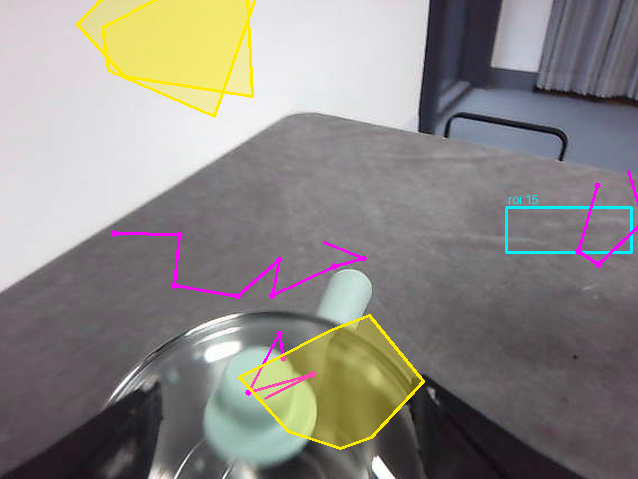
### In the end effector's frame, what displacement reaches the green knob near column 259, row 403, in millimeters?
left by 12, down by 52, forward by 70

